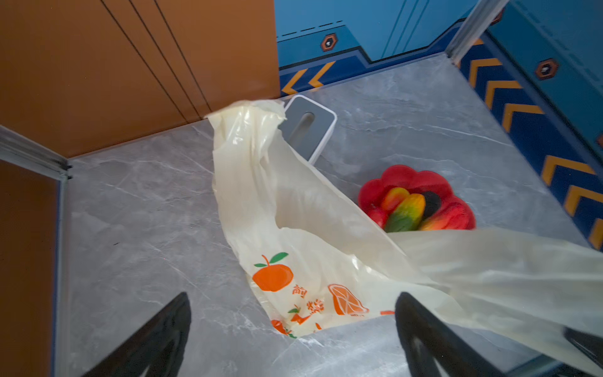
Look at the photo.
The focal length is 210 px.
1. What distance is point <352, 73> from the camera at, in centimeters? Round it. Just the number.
66
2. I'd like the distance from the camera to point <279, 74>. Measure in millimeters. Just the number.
563
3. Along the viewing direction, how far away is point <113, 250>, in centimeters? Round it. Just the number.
47
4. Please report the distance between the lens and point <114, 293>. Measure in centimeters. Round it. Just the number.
44
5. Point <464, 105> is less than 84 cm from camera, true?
yes
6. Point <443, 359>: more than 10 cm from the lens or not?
no
